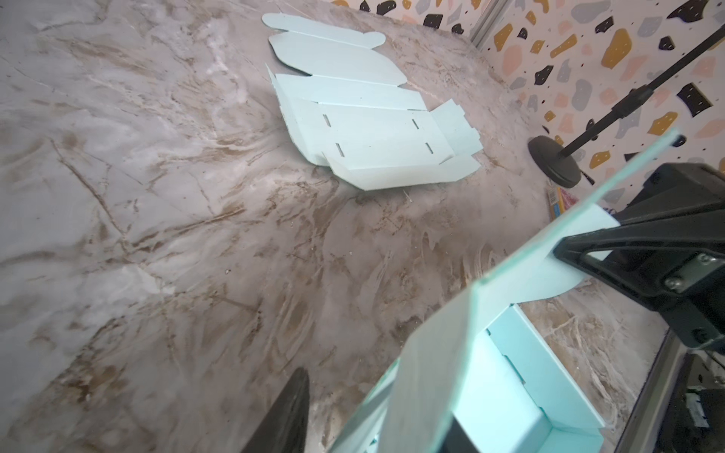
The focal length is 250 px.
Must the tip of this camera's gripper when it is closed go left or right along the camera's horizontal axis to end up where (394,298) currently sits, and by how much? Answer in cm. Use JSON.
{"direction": "right", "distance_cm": 3.4}

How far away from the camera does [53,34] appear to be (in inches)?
8.90

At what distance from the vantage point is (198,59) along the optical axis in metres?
0.28

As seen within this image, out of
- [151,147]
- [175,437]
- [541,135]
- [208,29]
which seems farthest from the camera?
[541,135]

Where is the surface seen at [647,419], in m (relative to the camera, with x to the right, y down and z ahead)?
(0.326, 0.189, 0.285)

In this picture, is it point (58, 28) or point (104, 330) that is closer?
point (104, 330)

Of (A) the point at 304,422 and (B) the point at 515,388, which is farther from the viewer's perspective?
(B) the point at 515,388

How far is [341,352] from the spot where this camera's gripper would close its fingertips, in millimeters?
107

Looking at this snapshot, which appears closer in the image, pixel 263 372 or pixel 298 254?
pixel 263 372

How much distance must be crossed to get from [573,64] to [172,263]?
2.696 feet

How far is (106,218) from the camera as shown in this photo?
0.581 ft

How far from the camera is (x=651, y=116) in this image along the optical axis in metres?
0.50

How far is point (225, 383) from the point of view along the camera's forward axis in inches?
6.34

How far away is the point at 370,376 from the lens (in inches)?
7.69

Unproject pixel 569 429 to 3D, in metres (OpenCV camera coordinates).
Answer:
(0.178, 0.149, 0.213)

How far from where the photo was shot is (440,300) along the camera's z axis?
0.25m

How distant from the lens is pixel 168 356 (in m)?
0.16

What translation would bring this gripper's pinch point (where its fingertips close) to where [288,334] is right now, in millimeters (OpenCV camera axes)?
(-50, 15, 93)

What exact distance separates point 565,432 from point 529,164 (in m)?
0.40

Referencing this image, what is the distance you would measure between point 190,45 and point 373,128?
222 mm

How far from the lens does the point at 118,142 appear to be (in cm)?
20.4

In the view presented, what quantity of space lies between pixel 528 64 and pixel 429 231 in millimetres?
630

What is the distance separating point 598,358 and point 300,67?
49.3 centimetres

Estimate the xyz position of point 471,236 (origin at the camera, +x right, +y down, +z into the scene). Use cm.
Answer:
(14.0, -0.2, 31.3)

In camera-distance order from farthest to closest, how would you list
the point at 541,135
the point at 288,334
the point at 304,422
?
the point at 541,135 > the point at 288,334 > the point at 304,422

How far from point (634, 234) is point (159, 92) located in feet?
1.25

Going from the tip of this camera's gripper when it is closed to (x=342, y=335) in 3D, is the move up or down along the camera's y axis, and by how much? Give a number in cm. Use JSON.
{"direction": "down", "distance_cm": 2.1}
